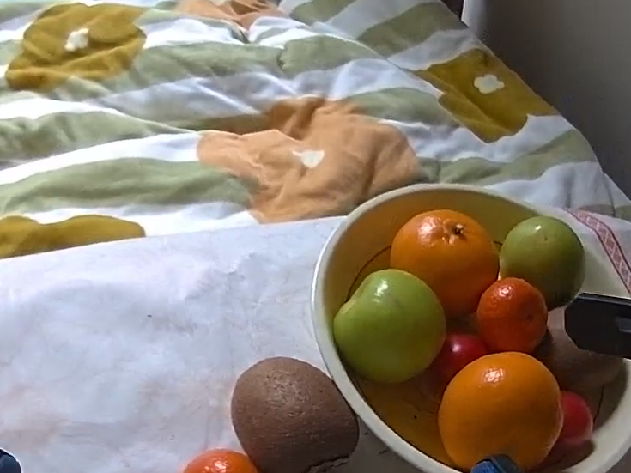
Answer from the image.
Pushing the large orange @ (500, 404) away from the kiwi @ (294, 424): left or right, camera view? right
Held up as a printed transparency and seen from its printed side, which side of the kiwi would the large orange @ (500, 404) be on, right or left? right
